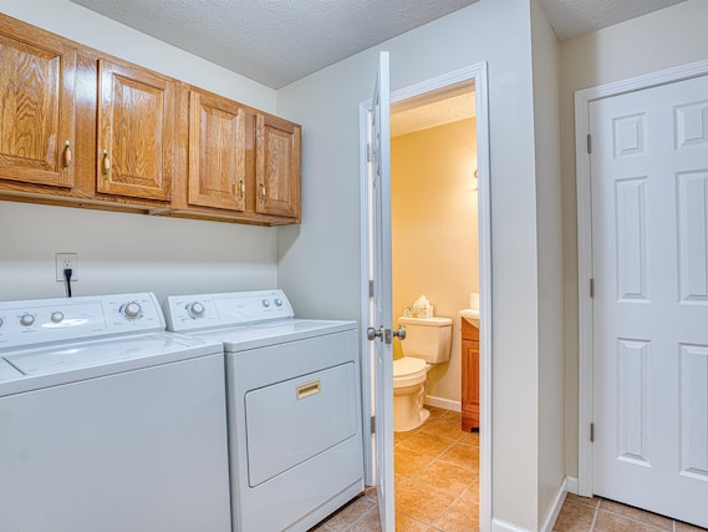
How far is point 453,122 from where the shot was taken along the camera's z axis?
325 centimetres

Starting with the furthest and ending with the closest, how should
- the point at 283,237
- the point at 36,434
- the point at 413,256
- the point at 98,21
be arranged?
the point at 413,256 → the point at 283,237 → the point at 98,21 → the point at 36,434

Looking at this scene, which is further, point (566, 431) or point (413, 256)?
point (413, 256)

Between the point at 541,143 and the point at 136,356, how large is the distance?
1803 millimetres

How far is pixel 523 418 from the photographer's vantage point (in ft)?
5.30

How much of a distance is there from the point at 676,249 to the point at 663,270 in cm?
11

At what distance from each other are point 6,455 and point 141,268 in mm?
1103

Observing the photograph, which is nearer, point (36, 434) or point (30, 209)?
point (36, 434)

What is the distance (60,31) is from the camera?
5.78 ft

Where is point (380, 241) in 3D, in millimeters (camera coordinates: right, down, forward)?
(106, -100, 1564)

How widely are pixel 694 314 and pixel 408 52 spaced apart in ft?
6.01

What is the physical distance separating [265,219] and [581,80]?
187cm

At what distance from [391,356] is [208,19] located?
1773 millimetres

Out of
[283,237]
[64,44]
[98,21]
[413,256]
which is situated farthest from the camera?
[413,256]

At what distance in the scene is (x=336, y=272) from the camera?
229cm

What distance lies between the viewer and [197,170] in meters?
1.95

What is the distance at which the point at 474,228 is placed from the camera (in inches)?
122

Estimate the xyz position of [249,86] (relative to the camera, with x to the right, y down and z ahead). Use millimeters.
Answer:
(-659, -1136, 2509)

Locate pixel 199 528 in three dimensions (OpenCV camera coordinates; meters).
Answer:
(-0.56, 0.95, 1.44)

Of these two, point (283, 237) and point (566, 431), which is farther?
point (283, 237)

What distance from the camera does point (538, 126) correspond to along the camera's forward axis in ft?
5.42

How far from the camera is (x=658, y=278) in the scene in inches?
70.5

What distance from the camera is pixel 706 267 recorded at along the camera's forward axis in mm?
1678
